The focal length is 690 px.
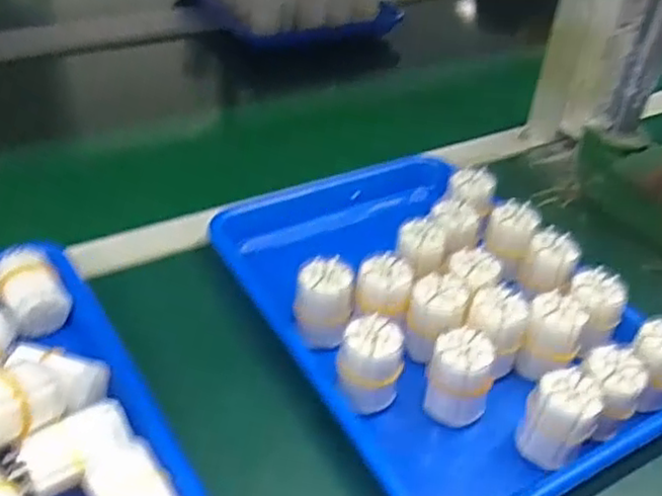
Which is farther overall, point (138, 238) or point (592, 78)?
point (592, 78)

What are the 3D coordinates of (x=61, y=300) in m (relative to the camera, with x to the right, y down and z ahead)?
(-0.188, 0.036, 0.480)

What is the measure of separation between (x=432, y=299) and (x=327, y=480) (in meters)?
0.136

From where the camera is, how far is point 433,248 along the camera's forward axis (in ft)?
1.696

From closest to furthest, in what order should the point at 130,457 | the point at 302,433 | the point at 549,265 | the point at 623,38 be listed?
the point at 130,457 < the point at 302,433 < the point at 549,265 < the point at 623,38

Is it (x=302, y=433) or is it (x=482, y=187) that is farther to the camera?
(x=482, y=187)

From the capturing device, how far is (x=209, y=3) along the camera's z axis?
951mm

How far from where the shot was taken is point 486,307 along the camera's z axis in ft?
1.504

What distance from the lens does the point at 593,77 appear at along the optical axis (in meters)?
0.695

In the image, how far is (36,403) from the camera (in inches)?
14.91

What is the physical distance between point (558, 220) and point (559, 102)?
5.02 inches

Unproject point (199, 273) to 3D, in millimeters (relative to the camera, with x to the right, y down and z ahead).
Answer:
(-100, 20, 527)

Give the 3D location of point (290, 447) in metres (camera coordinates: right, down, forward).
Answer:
(-0.026, 0.126, 0.435)

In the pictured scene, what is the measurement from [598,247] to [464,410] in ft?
1.034

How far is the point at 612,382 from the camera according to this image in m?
0.421

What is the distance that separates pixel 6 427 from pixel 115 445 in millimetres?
58

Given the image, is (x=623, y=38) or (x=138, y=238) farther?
(x=623, y=38)

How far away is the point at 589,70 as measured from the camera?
2.284 feet

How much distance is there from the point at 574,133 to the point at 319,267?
392 millimetres

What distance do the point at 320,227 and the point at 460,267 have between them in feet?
0.559

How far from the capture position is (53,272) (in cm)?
49.9

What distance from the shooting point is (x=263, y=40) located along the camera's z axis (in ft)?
2.954

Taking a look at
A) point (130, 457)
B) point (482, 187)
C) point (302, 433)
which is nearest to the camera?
point (130, 457)
